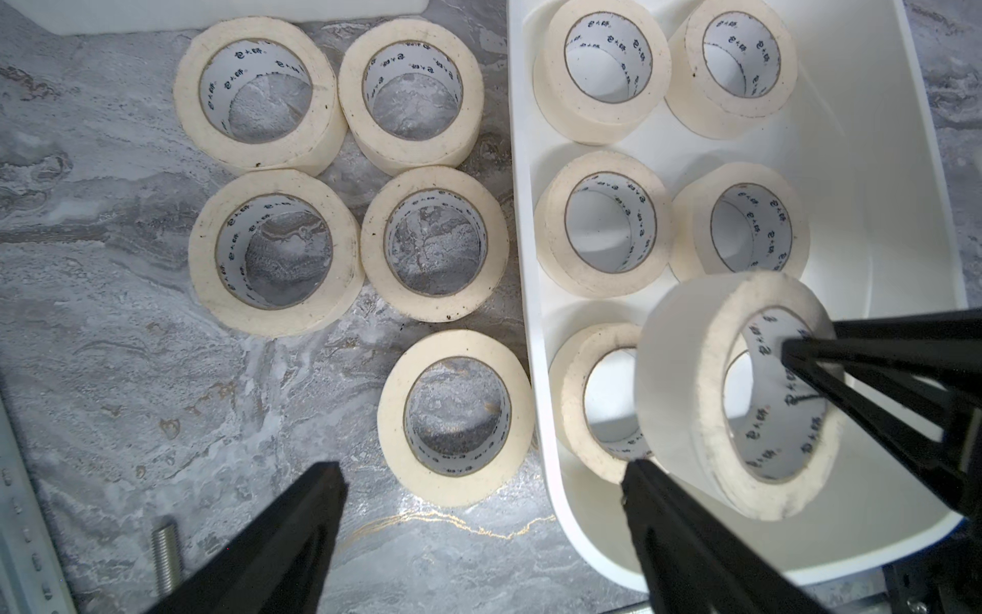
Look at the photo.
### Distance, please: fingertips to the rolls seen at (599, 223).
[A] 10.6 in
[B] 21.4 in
A

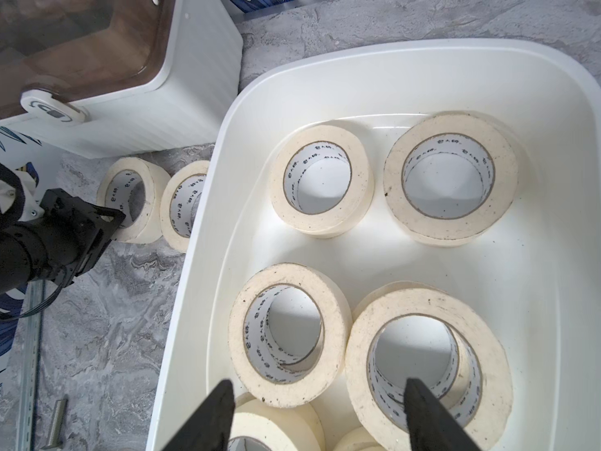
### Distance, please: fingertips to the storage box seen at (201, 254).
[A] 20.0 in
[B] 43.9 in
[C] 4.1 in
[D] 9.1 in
D

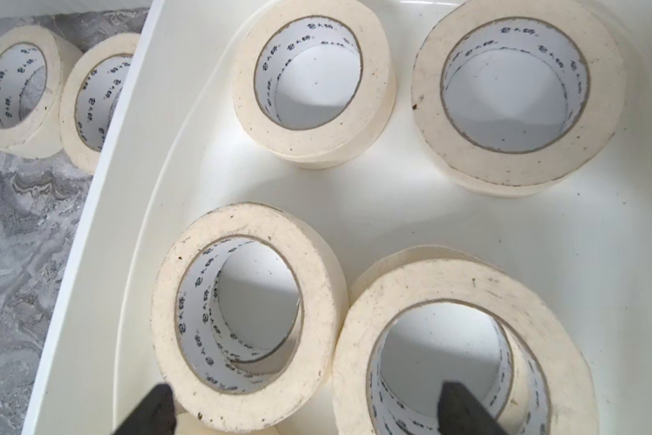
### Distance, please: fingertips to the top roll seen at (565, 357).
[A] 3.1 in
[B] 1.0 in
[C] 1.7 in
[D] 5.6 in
D

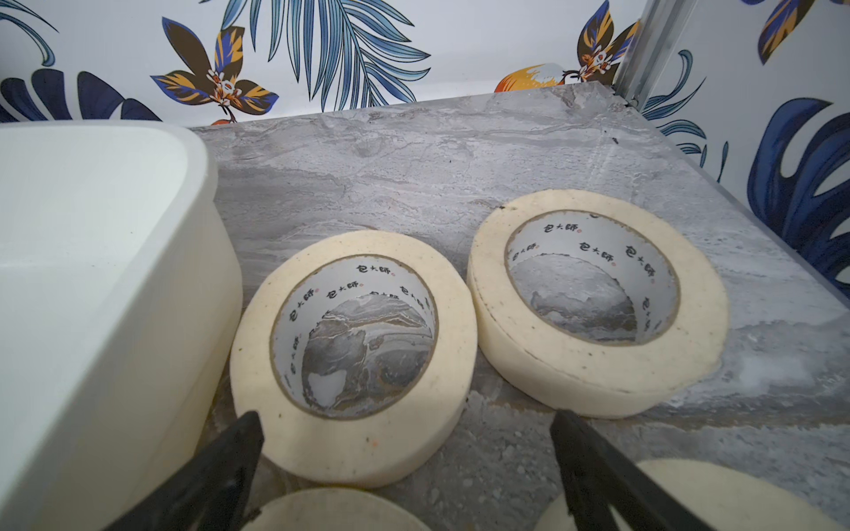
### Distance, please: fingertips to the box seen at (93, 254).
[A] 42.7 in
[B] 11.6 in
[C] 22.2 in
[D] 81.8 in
B

